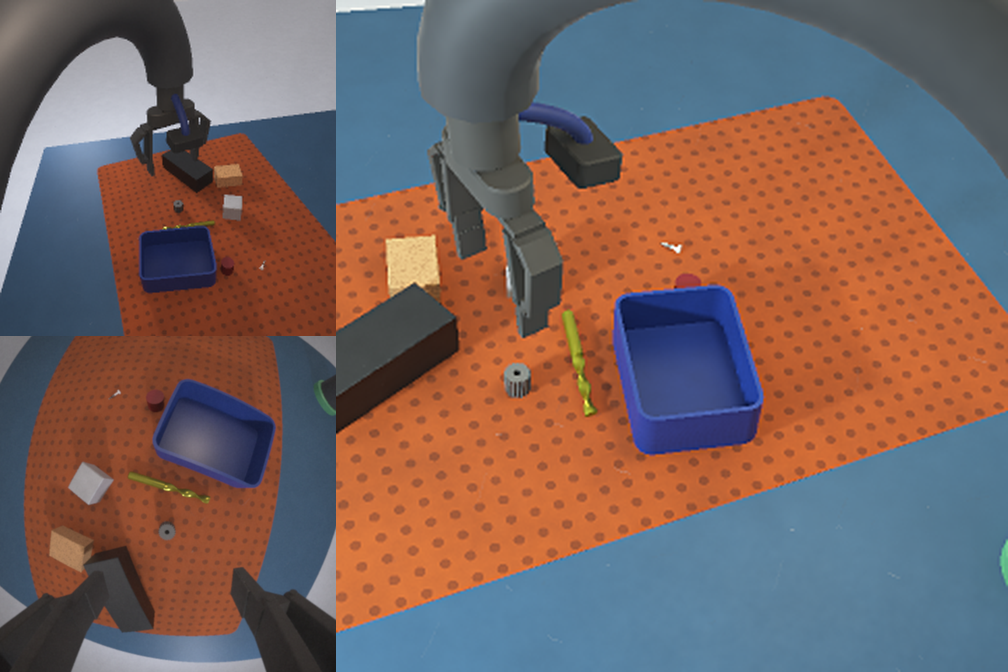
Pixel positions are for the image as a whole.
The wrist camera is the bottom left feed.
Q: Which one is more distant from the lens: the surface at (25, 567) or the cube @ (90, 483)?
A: the surface at (25, 567)
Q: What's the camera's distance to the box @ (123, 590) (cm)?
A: about 19.6 cm
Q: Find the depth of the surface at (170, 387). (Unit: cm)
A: about 21.4 cm
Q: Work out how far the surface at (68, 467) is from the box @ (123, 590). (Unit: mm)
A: about 199 mm
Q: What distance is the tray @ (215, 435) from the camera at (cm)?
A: about 21.8 cm
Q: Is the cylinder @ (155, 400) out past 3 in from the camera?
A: yes
